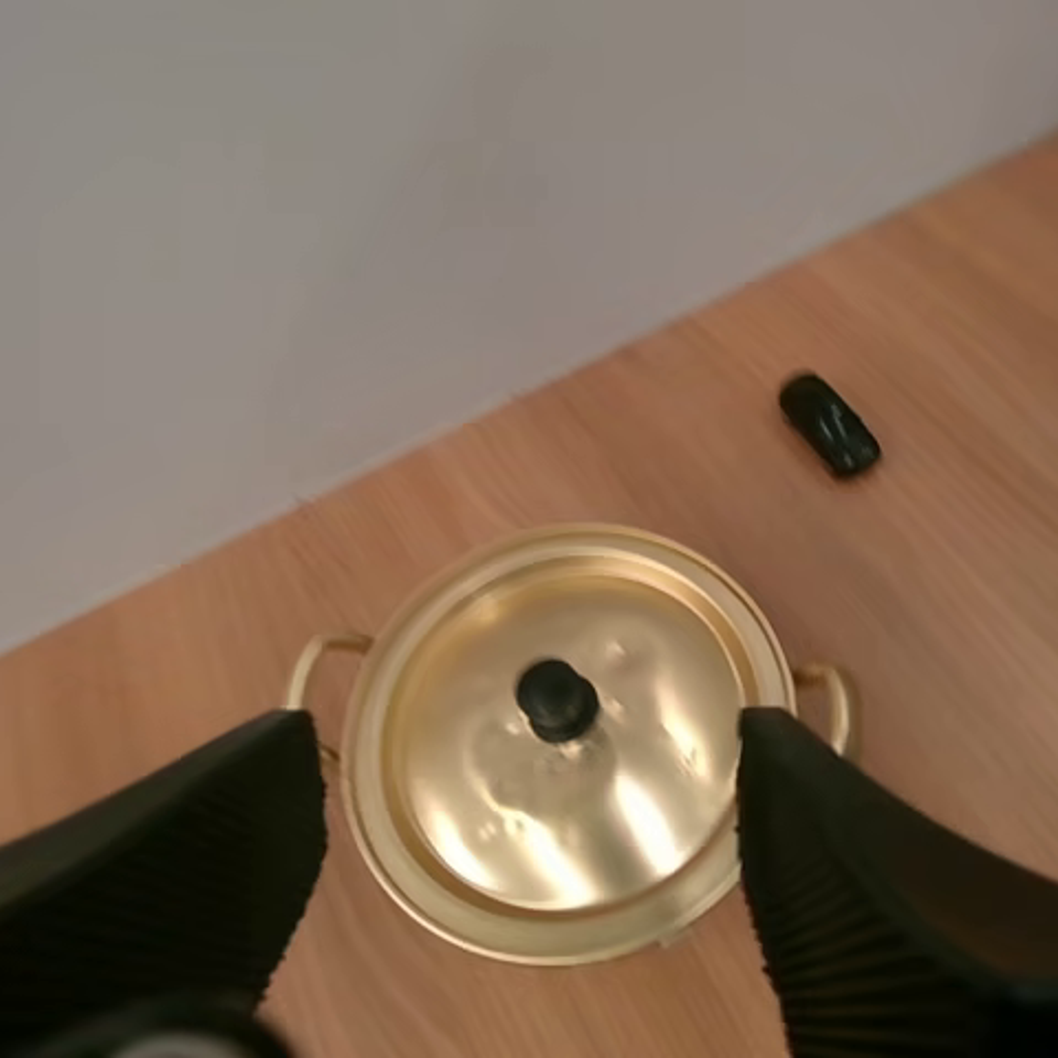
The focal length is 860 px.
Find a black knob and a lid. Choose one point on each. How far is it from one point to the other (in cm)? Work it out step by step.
Black knob: pixel (556, 699), depth ≈ 29.6 cm
Lid: pixel (543, 743), depth ≈ 31.5 cm
Difference in the image plane ≈ 2.1 cm
Depth difference = 31.5 - 29.6 = 1.9 cm
Distance = √(difference in the image plane² + depth difference²) = √(2.1² + 1.9²) = 2.8 cm
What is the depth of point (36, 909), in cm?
6.6
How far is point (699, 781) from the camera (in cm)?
30.7
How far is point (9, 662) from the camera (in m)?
0.461
